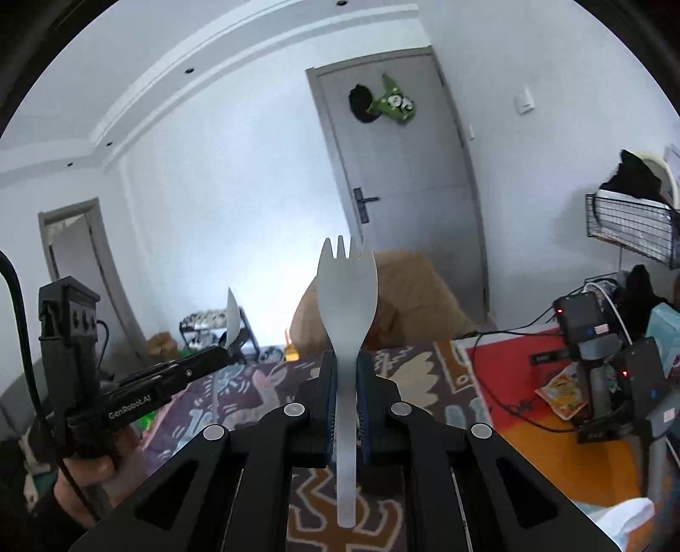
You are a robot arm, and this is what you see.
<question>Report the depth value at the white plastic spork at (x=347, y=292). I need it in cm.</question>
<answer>11.9 cm, roughly.</answer>
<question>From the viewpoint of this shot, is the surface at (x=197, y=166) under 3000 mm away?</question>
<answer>Yes</answer>
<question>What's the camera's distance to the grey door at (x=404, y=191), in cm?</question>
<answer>The camera is 155.6 cm from the grey door at (x=404, y=191).</answer>
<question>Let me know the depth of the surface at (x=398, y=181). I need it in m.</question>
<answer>That's 1.538 m.</answer>
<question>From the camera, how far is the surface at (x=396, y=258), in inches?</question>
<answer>28.8 in from the camera.</answer>
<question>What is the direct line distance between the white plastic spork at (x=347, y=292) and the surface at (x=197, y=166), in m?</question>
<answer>Around 2.159 m.</answer>
